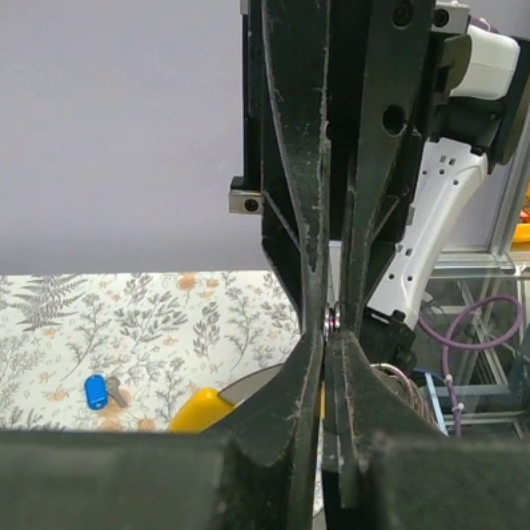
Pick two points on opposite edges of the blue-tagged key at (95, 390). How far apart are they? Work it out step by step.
Actual size ≈ 4.1 cm
Endpoints: (93, 376), (100, 409)
Size in pixels = sqrt((100 - 93)^2 + (409 - 376)^2) = 34 px
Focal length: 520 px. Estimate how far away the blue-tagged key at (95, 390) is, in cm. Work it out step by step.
Distance = focal length * actual size / size in pixels = 520 * 4.1 / 34 = 62.7 cm
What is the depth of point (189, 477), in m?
0.03
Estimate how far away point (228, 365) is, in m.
0.65
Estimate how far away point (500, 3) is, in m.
0.64
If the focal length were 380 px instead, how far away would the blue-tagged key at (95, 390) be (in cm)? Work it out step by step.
Distance = focal length * actual size / size in pixels = 380 * 4.1 / 34 = 45.8 cm
